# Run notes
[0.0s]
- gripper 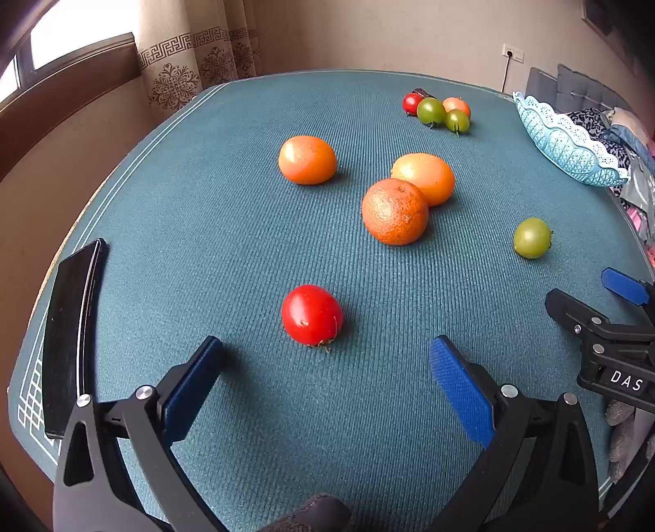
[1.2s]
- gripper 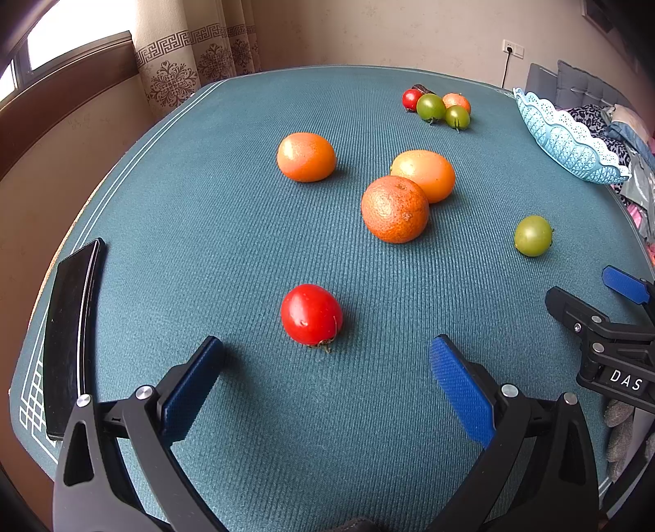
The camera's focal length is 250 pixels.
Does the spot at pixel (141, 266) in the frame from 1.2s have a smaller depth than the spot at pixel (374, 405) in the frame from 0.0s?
No.

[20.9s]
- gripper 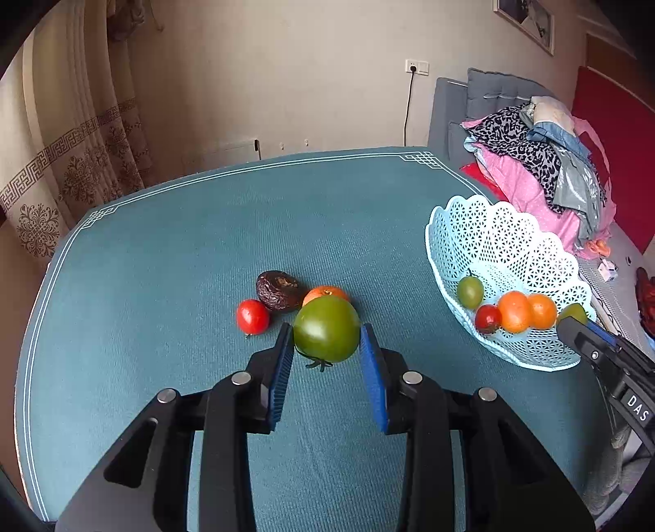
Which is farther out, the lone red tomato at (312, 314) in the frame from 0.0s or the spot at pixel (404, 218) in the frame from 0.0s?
The spot at pixel (404, 218) in the frame from 0.0s.

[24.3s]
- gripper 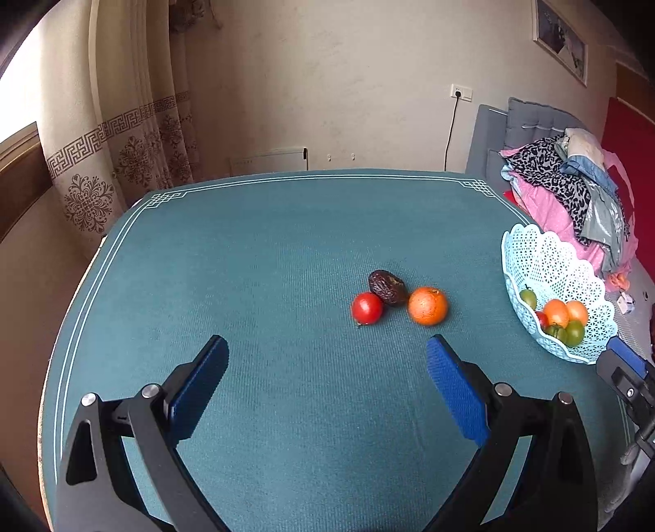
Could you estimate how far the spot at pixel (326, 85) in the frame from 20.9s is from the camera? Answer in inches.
About 42.8 in.

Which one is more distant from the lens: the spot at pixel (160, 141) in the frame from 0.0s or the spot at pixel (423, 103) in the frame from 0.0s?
The spot at pixel (160, 141) in the frame from 0.0s.

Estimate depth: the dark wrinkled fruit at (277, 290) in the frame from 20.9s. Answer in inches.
About 8.1 in.

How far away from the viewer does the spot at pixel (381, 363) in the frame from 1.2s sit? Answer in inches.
About 4.3 in.

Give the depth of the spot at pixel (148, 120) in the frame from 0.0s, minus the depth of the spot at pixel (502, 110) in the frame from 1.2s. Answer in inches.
6.4 in.

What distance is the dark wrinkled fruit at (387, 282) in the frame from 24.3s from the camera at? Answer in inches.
About 9.3 in.

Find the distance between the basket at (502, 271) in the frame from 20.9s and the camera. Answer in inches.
About 9.8 in.

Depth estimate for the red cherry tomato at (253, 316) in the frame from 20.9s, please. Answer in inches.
About 7.6 in.

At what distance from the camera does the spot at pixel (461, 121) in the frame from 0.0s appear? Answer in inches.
About 8.6 in.

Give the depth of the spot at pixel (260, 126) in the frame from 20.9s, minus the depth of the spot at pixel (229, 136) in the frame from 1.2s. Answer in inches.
36.5 in.

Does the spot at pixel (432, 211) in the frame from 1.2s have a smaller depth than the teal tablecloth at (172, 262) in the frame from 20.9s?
Yes.

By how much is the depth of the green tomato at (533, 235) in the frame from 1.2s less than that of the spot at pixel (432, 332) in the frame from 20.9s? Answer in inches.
3.5 in.

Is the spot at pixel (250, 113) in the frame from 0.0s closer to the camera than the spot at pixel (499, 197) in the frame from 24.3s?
Yes.

